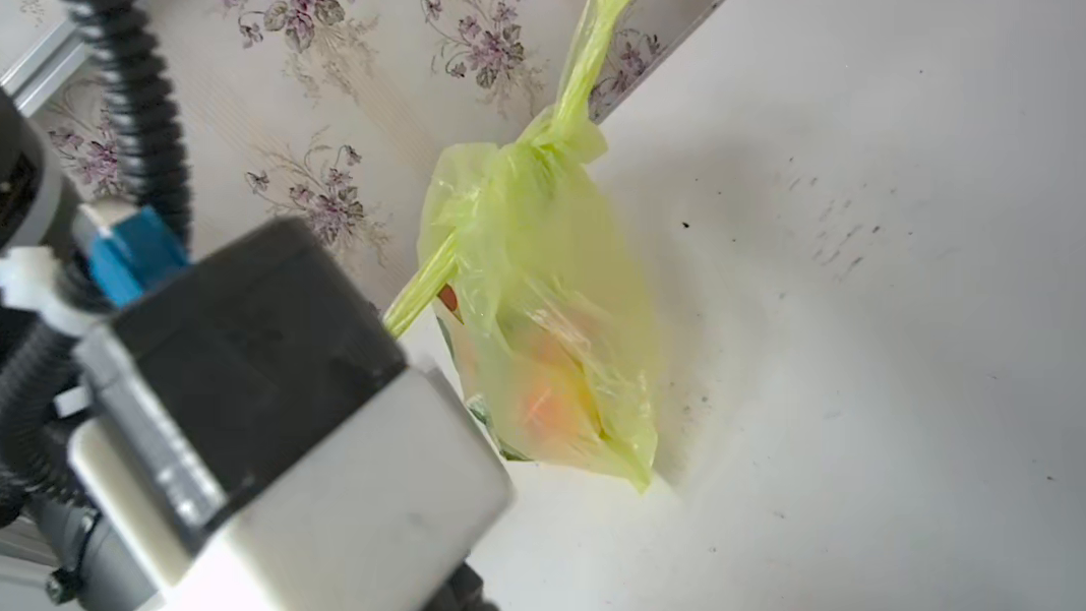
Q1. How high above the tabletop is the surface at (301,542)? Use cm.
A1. about 42.0 centimeters

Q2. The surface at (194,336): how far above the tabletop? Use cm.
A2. about 43.5 centimeters

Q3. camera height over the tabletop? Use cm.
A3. about 47.2 centimeters

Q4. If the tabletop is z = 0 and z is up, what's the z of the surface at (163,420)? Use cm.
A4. about 43.4 centimeters

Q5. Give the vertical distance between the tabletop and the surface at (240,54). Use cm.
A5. about 27.3 centimeters

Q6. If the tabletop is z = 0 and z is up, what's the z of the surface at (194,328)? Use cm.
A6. about 43.5 centimeters

